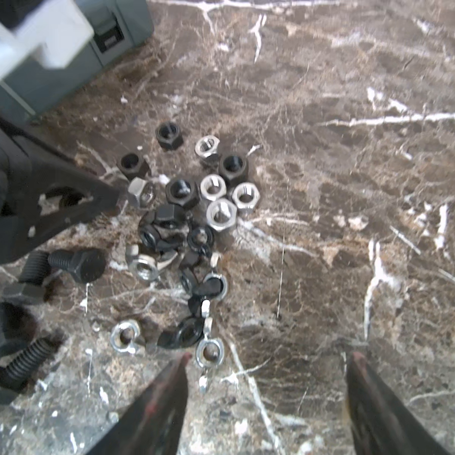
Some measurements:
Tell me the name of whichever is farther from the gripper's fingertips, the black nut near [169, 138] or the silver nut near [222, 209].
The black nut
Can you say whether moving the gripper left would take it away from the black screw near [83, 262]?
No
Compared to the black nut near [169, 138], is the black screw down or up on screen?
Down
